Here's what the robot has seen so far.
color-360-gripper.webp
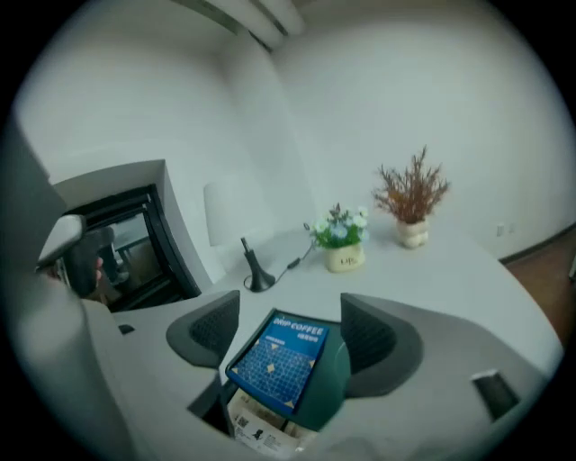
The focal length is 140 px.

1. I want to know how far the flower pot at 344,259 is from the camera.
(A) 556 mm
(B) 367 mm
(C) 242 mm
B
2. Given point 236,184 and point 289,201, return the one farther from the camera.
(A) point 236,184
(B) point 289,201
B
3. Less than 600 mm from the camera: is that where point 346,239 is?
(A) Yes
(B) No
A
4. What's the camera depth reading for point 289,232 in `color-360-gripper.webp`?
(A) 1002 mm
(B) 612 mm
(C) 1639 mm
A
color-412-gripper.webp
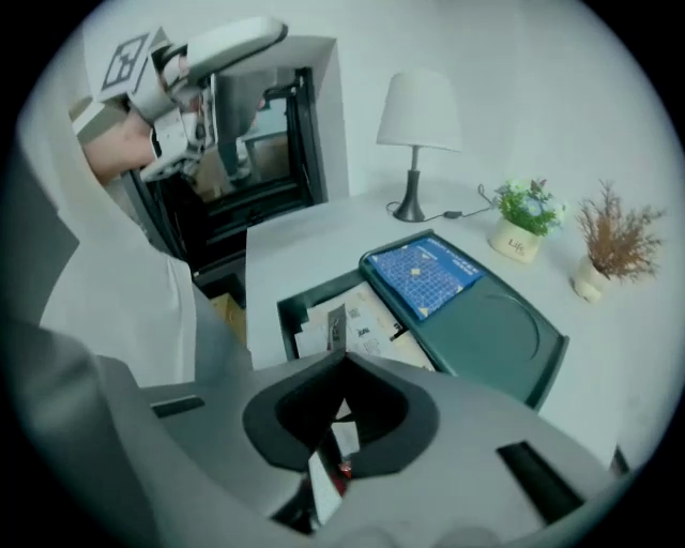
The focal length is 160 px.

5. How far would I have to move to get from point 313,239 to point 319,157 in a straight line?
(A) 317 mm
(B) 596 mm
B
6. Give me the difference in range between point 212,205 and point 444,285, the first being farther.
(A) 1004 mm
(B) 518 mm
A
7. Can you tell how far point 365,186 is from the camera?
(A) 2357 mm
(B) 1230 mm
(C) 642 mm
C
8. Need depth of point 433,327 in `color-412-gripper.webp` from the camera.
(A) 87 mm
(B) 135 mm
B
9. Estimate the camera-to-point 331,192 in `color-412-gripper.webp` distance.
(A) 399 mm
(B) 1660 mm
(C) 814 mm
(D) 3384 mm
C
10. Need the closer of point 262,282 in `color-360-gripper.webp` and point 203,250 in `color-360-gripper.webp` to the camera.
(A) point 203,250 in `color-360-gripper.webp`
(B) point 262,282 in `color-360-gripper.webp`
B
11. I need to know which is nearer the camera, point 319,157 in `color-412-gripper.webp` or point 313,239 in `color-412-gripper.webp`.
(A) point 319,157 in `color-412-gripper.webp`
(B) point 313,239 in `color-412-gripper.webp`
B
